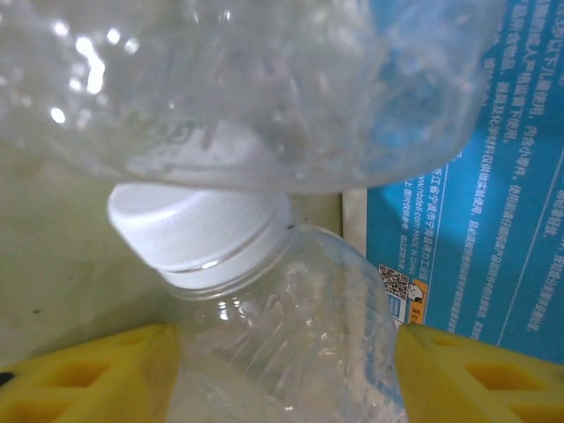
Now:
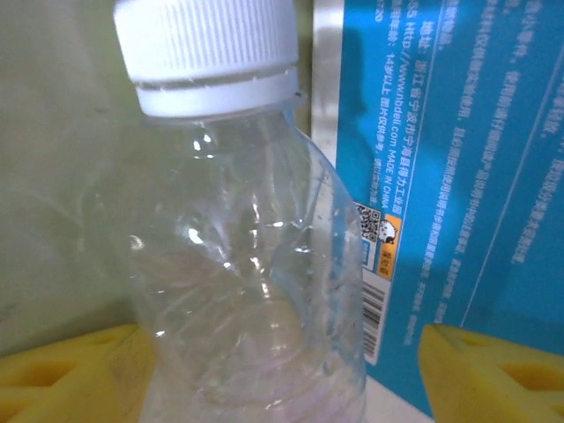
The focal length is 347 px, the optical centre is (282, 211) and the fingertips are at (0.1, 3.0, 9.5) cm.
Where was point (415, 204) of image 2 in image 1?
[439, 275]
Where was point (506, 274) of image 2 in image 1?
[523, 338]
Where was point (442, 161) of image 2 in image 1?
[461, 246]
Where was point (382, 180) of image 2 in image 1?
[408, 252]
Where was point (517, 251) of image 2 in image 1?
[531, 322]
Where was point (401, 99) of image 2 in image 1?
[422, 192]
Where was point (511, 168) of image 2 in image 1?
[520, 257]
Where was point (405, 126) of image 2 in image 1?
[427, 213]
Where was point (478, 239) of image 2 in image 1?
[496, 308]
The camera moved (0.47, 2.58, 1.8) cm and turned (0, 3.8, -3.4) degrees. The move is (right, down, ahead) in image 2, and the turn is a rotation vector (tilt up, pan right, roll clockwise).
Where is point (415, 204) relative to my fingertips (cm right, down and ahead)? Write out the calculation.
In image 1: (439, 275)
Lens distortion: small
Without the rotation = (439, 275) rotated by (0, -3.8, 3.4) degrees = (408, 282)
Disparity in y = 282 - 204 = 78 px
Pixels from centre = 282 - 211 = 71 px
Depth = (focal length · move down - pixels from centre · move ahead) / disparity = (347 · 2.58 - 71 · 1.8) / 78 = (895.26 - 127.8) / 78 = 767.46 / 78 = 9.8 cm
Right of the camera = (x - centre x) · depth / focal length = (415 - 282) · 9.8 / 347 = 3.8 cm
Down from the camera = (y - centre y) · depth / focal length = (204 - 211) · 9.8 / 347 = -0.2 cm
Offset = (right, down, depth) - fingertips = (3.8, -0.2, 9.8) - (0.1, 3.0, 9.5) = (3.7, -3.2, 0.3) cm
Between the fingers? no
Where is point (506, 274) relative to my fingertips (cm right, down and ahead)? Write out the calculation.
In image 1: (523, 338)
Lens distortion: small
Without the rotation = (523, 338) rotated by (0, -3.8, 3.4) degrees = (483, 346)
Disparity in y = 346 - 274 = 72 px
Pixels from centre = 346 - 211 = 135 px
Depth = (focal length · move down - pixels from centre · move ahead) / disparity = (347 · 2.58 - 135 · 1.8) / 72 = (895.26 - 243) / 72 = 652.26 / 72 = 9.1 cm
Right of the camera = (x - centre x) · depth / focal length = (506 - 282) · 9.1 / 347 = 5.9 cm
Down from the camera = (y - centre y) · depth / focal length = (274 - 211) · 9.1 / 347 = 1.7 cm
Offset = (right, down, depth) - fingertips = (5.9, 1.7, 9.1) - (0.1, 3.0, 9.5) = (5.8, -1.3, -0.4) cm
Between the fingers? no
